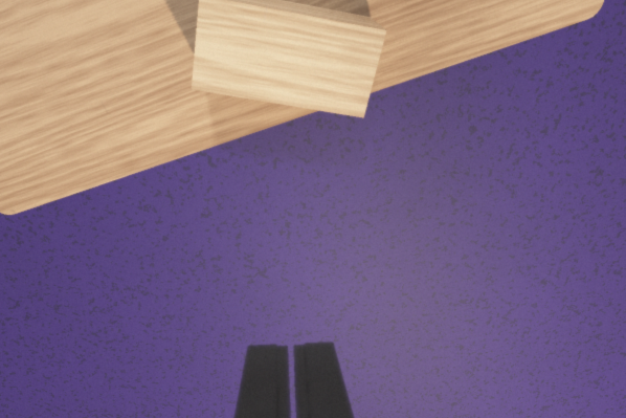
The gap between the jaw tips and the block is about 13.6 cm.
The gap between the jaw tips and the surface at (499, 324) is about 26.5 cm.
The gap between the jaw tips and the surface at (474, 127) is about 19.5 cm.
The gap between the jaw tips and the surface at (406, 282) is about 21.6 cm.
